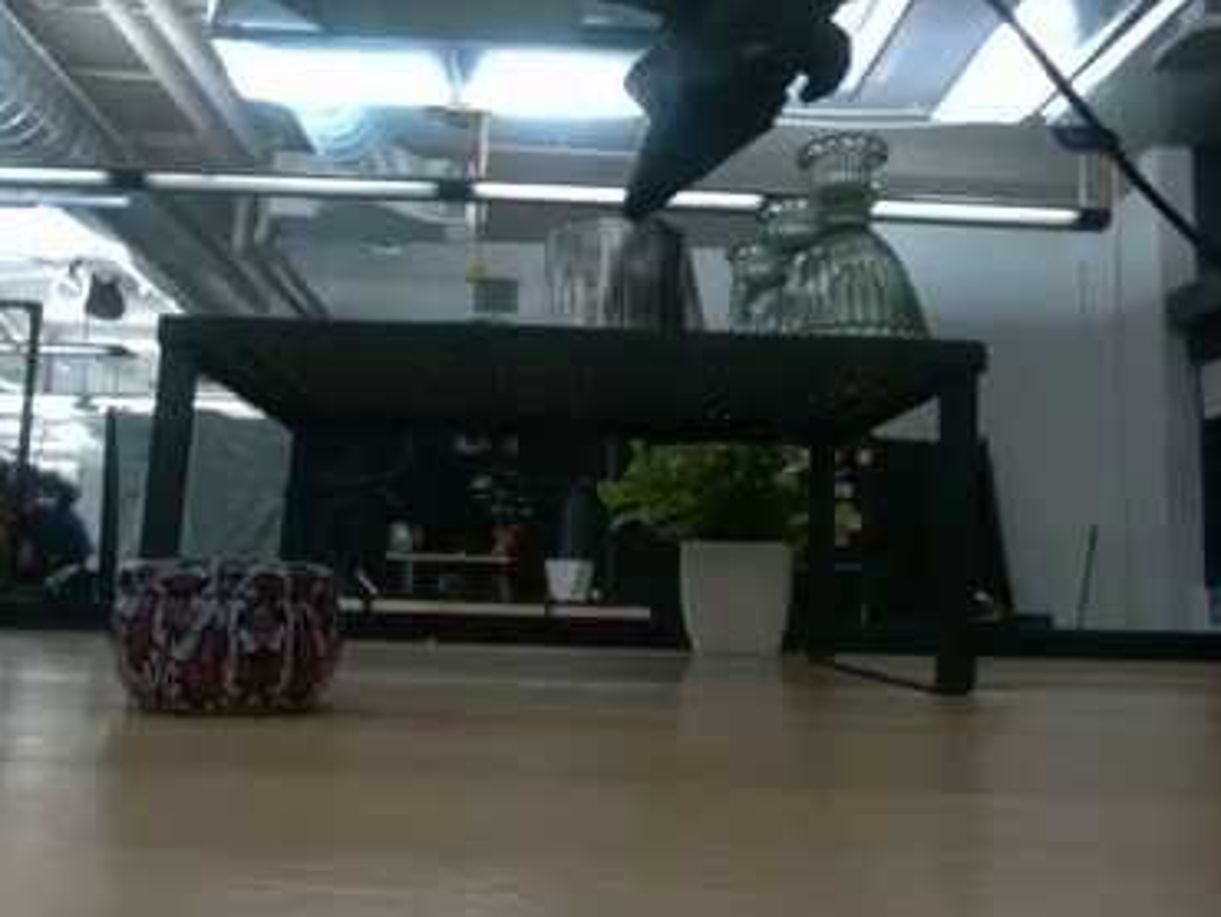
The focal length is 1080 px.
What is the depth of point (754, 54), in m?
0.488
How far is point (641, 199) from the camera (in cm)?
53.6
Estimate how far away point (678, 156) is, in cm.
52.9
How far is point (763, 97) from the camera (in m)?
0.511
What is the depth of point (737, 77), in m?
0.507
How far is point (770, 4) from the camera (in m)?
0.451
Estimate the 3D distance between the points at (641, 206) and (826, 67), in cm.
11.3
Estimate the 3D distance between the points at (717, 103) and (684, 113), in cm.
1.9
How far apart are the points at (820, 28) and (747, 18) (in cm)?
3.3
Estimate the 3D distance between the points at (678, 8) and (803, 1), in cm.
10.5
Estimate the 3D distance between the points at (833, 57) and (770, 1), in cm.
3.6
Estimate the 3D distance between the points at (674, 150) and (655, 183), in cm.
1.8
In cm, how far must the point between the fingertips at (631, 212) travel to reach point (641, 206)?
1.1
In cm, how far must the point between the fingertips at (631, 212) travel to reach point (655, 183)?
2.1
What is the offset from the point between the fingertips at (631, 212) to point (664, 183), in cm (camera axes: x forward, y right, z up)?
-1.3, 1.6, 1.1
